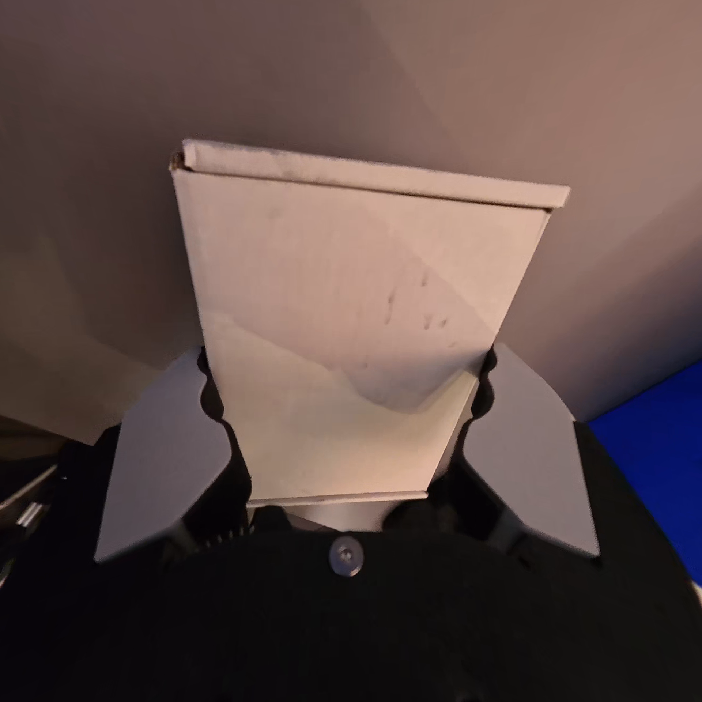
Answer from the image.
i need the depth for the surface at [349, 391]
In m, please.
0.117m
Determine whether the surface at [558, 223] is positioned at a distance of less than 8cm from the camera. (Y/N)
N
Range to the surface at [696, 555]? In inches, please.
5.6in
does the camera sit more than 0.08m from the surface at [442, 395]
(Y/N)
Y
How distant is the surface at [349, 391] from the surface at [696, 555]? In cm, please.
18.8cm
